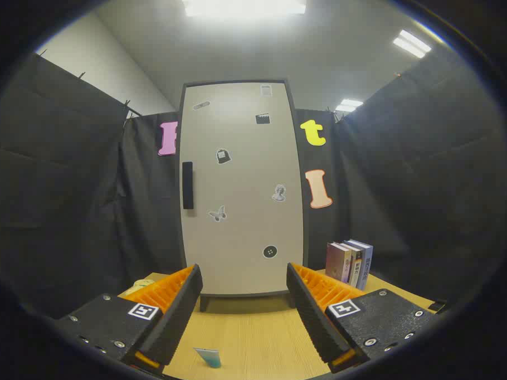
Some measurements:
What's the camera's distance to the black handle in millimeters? 477 mm
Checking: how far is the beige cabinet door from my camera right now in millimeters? 485 mm
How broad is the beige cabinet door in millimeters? 330 mm
